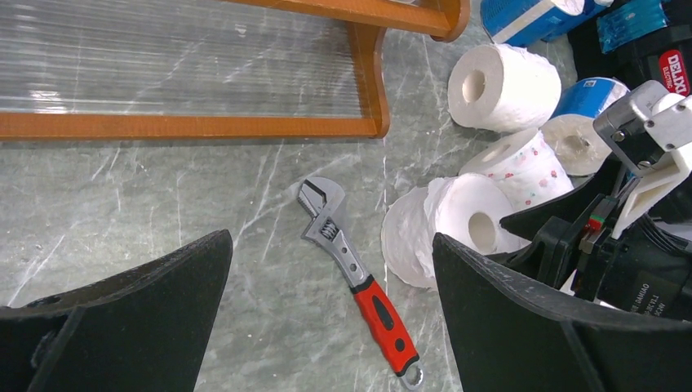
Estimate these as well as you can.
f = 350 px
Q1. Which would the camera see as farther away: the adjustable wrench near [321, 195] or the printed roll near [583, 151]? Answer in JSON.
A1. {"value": "printed roll"}

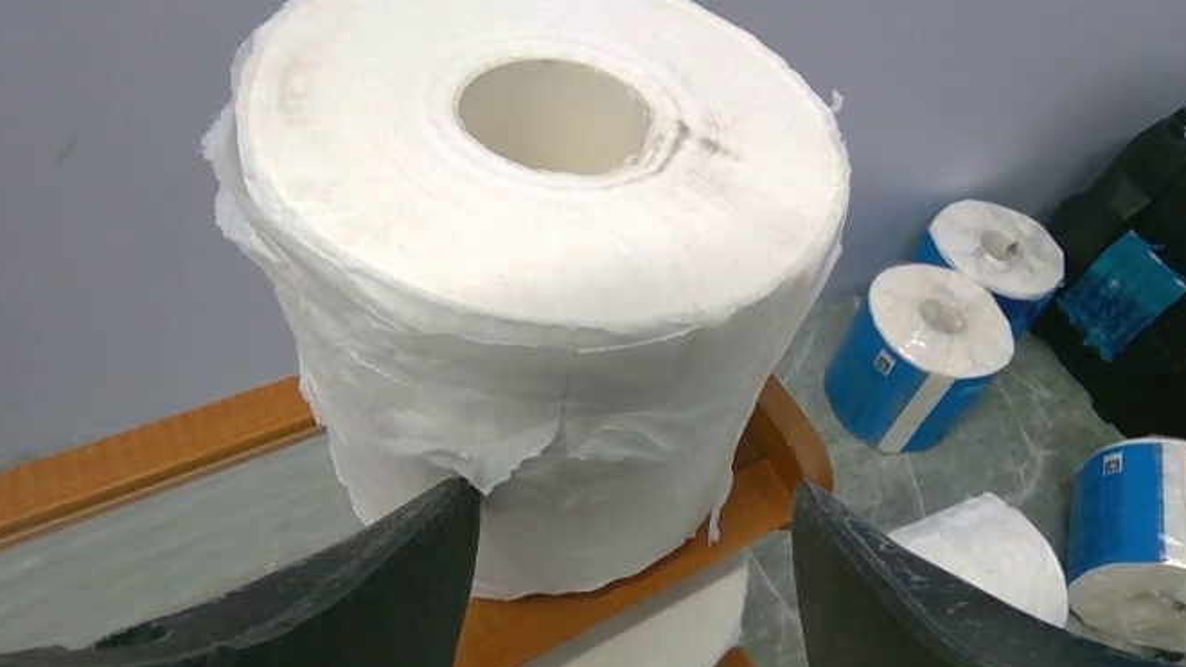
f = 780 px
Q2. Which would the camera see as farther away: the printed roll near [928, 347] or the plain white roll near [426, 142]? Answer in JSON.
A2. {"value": "printed roll"}

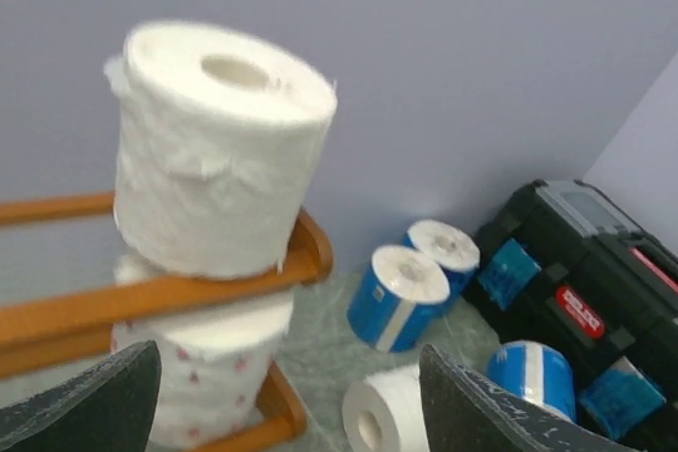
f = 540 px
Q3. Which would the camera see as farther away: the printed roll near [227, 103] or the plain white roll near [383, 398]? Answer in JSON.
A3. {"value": "plain white roll"}

